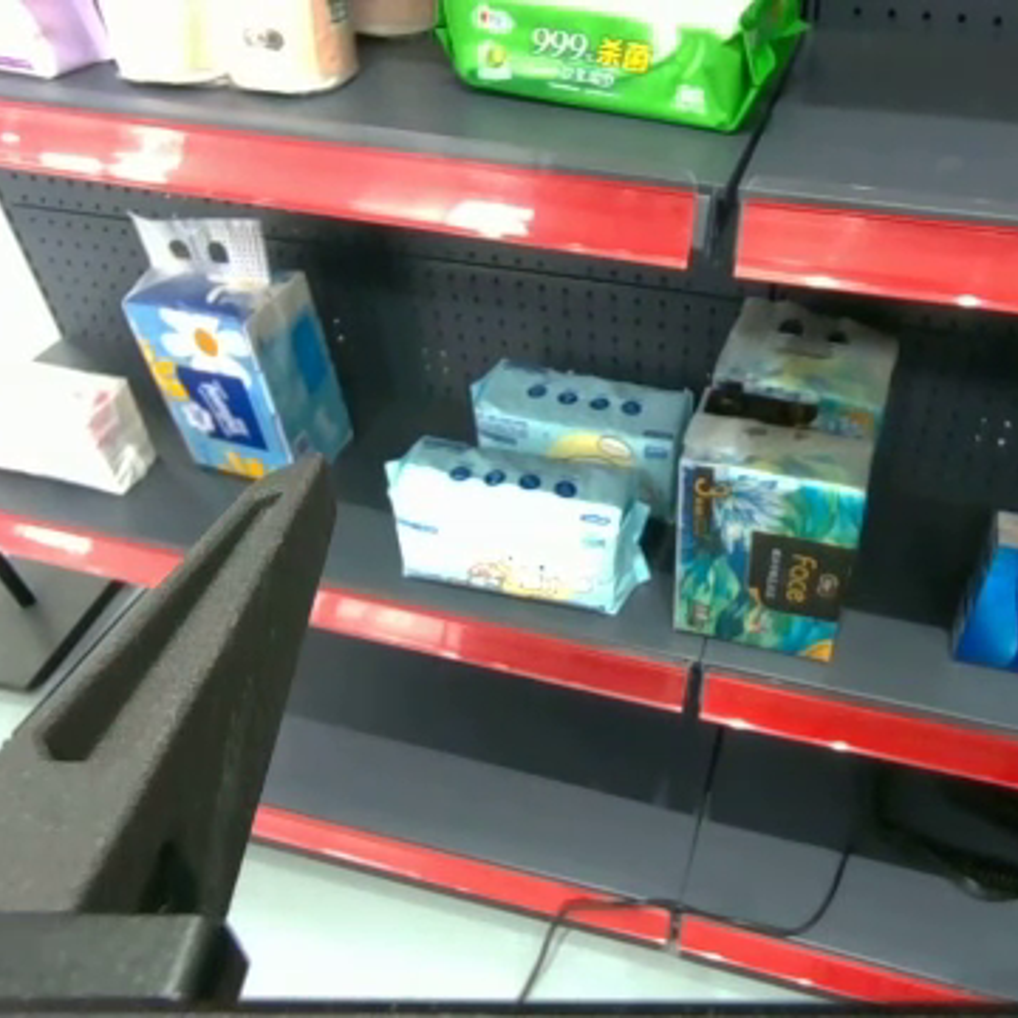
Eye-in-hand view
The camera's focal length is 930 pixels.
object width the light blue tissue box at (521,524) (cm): 11.4
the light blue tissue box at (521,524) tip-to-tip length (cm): 19.8
